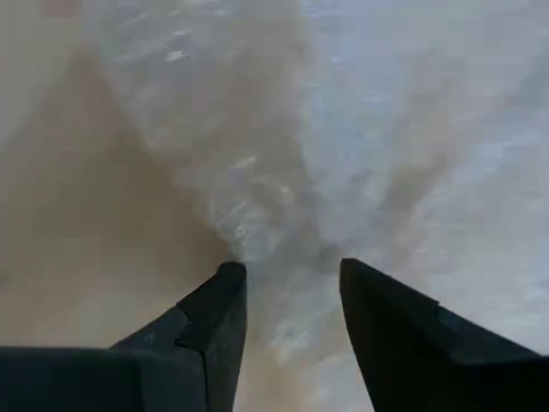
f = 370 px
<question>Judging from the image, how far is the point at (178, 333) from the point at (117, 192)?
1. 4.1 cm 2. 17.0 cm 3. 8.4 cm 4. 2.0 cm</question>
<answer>1</answer>
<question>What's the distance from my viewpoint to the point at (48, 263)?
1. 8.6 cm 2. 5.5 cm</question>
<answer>1</answer>
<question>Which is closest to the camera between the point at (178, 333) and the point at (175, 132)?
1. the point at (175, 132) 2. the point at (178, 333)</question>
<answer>2</answer>
